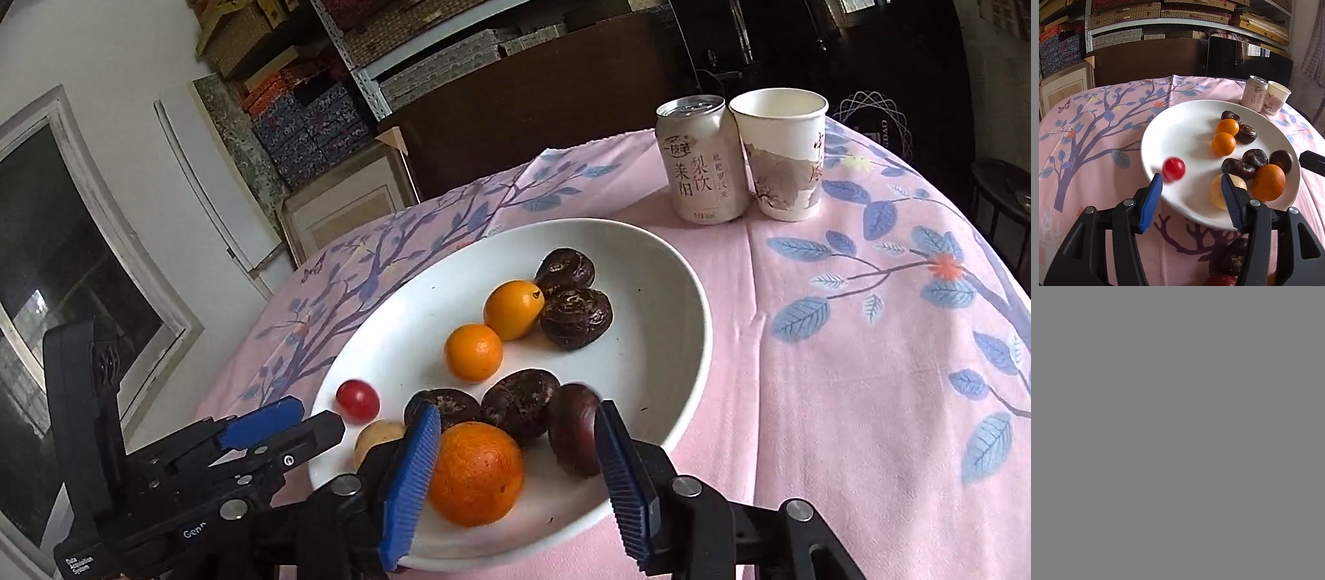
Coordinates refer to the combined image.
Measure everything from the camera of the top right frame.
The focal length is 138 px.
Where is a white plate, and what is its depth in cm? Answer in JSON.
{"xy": [1171, 129], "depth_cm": 24.0}
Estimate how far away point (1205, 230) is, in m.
0.14
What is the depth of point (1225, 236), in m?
0.13
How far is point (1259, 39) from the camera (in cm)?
89.2
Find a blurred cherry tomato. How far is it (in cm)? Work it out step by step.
Pixel: (1173, 169)
Endpoints: (1168, 157), (1178, 180)
Apparent size = sqrt((1178 - 1168)**2 + (180 - 157)**2) = 25 px
Actual size ~ 2.9 cm
Distance from the camera = focal length * actual size / apparent size = 138 * 2.9 / 25 = 16.0 cm
